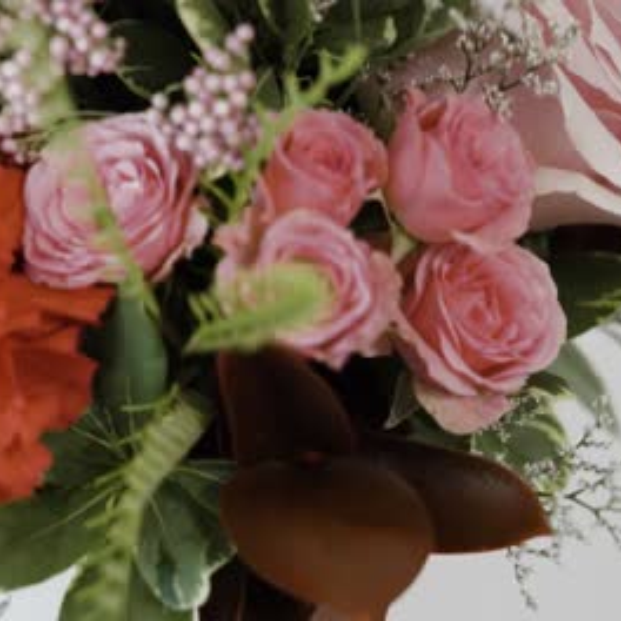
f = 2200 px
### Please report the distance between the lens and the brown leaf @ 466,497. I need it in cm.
44.5 cm

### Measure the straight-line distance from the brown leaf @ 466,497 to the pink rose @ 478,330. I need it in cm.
3.5 cm

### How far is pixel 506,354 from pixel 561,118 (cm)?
5.4 cm

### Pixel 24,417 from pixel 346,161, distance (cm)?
7.9 cm

